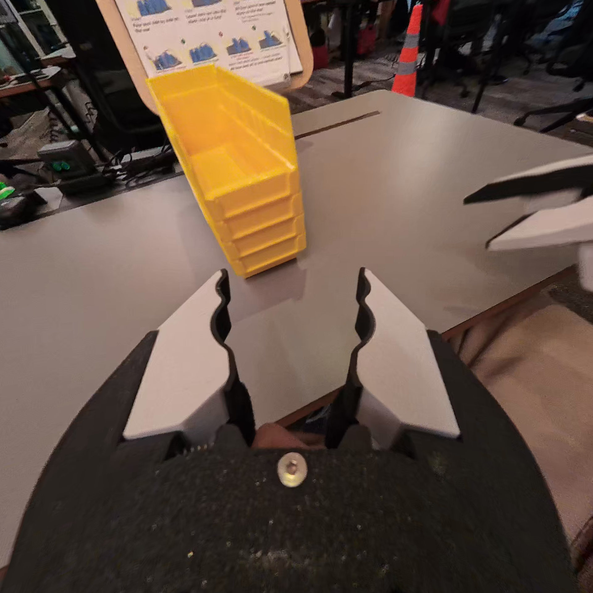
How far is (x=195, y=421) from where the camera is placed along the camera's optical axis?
6.3 cm

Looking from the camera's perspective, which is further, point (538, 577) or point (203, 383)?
point (203, 383)

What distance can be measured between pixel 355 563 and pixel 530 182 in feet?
0.882

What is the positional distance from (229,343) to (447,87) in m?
3.573

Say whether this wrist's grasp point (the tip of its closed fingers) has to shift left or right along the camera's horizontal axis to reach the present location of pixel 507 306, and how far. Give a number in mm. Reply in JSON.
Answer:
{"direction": "right", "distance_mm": 246}

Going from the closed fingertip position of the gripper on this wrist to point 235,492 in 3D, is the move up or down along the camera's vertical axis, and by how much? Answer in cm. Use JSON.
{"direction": "down", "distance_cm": 5.1}

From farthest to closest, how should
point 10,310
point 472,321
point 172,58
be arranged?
point 172,58 → point 10,310 → point 472,321

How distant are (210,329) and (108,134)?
2349mm

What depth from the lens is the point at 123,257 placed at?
0.403 m

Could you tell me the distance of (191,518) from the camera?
43 mm

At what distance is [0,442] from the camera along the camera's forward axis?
0.785 ft

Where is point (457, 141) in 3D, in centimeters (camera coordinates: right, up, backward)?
(33.3, 32.0, -51.5)

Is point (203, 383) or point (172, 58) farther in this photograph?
point (172, 58)

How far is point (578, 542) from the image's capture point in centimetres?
18.2

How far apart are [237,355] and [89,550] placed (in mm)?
232

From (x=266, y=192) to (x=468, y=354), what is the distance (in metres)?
0.300

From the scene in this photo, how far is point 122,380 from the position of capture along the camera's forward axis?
0.237ft

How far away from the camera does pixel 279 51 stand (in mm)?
480

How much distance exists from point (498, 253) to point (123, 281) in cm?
51.4

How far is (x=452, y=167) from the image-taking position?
45.4 centimetres

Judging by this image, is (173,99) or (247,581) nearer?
(247,581)

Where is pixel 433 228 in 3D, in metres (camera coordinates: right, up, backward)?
(0.198, 0.098, -0.360)

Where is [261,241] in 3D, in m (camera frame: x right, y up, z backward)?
(-0.041, 0.064, -0.291)

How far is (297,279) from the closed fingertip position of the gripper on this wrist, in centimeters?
17.7

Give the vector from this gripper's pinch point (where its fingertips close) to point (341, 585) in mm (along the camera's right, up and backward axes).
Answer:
(7, -58, 116)

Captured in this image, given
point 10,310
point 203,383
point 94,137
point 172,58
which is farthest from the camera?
point 94,137

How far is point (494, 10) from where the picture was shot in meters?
2.086
